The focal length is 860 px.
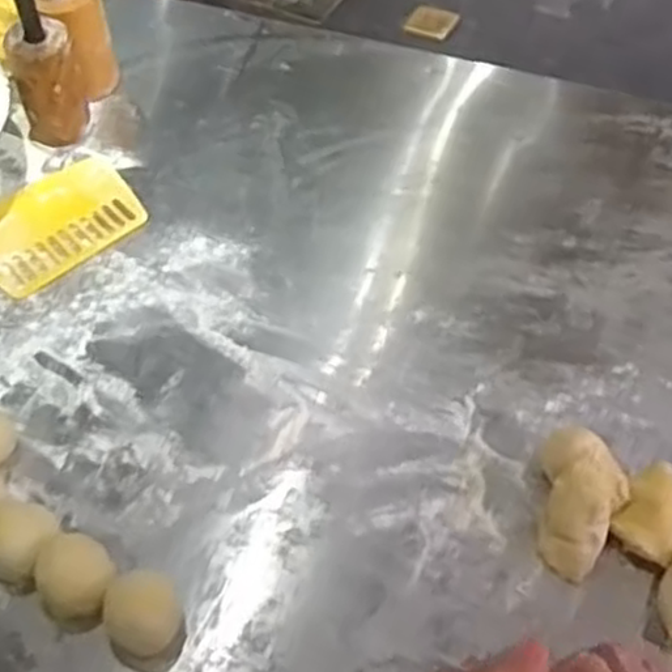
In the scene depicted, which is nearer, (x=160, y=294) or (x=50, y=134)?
(x=160, y=294)

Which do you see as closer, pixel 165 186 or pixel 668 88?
pixel 165 186

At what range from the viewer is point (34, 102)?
77.8 cm

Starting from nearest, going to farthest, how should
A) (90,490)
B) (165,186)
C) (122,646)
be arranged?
1. (122,646)
2. (90,490)
3. (165,186)

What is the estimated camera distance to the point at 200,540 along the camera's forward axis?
61.1 centimetres

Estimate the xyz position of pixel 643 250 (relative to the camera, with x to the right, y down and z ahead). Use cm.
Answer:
(26.4, -7.7, 77.1)

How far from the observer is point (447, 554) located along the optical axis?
61.4cm

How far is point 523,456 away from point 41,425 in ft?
1.188

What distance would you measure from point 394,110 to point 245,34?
0.667 feet

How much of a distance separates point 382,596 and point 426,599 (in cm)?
2.9

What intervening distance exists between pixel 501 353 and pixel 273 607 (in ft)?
0.869

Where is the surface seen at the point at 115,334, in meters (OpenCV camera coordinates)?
(-0.185, -0.003, 0.711)

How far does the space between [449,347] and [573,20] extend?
1813 mm

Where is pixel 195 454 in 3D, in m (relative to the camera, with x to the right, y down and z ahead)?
(-0.106, 0.086, 0.647)

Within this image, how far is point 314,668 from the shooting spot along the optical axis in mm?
573

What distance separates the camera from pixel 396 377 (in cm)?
69.1

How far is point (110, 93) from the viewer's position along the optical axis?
2.897 feet

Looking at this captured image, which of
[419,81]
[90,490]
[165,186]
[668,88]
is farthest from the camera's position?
[668,88]

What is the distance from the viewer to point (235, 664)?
57.1 cm

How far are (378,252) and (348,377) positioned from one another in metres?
0.135

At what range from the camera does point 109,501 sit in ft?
2.055

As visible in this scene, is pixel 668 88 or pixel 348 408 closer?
pixel 348 408

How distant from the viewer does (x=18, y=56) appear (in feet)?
2.423
